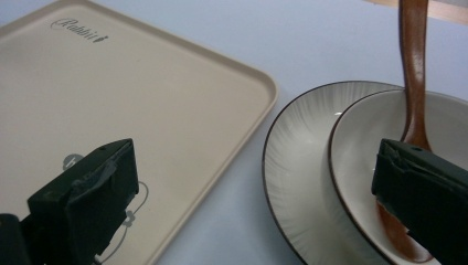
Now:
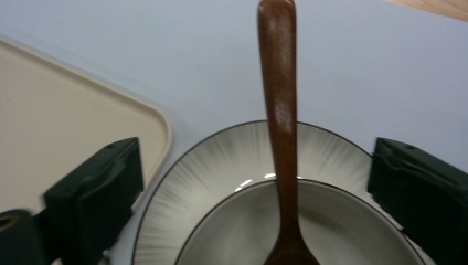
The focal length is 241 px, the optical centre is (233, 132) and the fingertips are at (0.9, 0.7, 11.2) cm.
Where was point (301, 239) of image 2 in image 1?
[424, 132]
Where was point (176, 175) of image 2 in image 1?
[290, 111]
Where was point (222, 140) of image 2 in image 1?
[326, 91]
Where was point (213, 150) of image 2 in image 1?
[318, 99]
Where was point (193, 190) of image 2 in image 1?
[299, 129]
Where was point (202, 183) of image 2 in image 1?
[305, 124]
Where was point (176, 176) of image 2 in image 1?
[289, 112]
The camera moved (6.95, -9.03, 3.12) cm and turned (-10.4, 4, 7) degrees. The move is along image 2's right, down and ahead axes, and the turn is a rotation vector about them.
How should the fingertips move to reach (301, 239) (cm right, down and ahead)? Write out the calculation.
In image 1: (424, 132)
Lens distortion: small
Corrected for the turn = (424, 132) rotated by (10.4, -4, -7) degrees = (398, 67)
Parallax in y = 67 - 239 = -172 px
Pixels from centre = 67 - 132 = -65 px
Depth = (focal length · move down - pixels from centre · move ahead) / parallax = (241 · (-9.03) - (-65) · 3.12) / (-172) = (-2176.23 - (-202.8)) / (-172) = -1973.43 / (-172) = 11.5 cm
Right of the camera = (x - centre x) · depth / focal length = (301 - 233) · 11.5 / 241 = 3.2 cm
Down from the camera = (y - centre y) · depth / focal length = (239 - 132) · 11.5 / 241 = 5.1 cm
Offset = (right, down, depth) - fingertips = (3.2, 5.1, 11.5) - (0.9, 0.7, 11.2) = (2.3, 4.4, 0.3) cm
Between the fingers? no
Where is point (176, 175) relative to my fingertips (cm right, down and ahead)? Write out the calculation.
In image 1: (290, 111)
Lens distortion: small
Corrected for the turn = (290, 111) rotated by (10.4, -4, -7) degrees = (268, 60)
Parallax in y = 60 - 175 = -115 px
Pixels from centre = 60 - 132 = -72 px
Depth = (focal length · move down - pixels from centre · move ahead) / parallax = (241 · (-9.03) - (-72) · 3.12) / (-115) = (-2176.23 - (-224.64)) / (-115) = -1951.59 / (-115) = 17.0 cm
Right of the camera = (x - centre x) · depth / focal length = (176 - 233) · 17.0 / 241 = -4.0 cm
Down from the camera = (y - centre y) · depth / focal length = (175 - 132) · 17.0 / 241 = 3.0 cm
Offset = (right, down, depth) - fingertips = (-4.0, 3.0, 17.0) - (0.9, 0.7, 11.2) = (-4.9, 2.3, 5.8) cm
Between the fingers? no
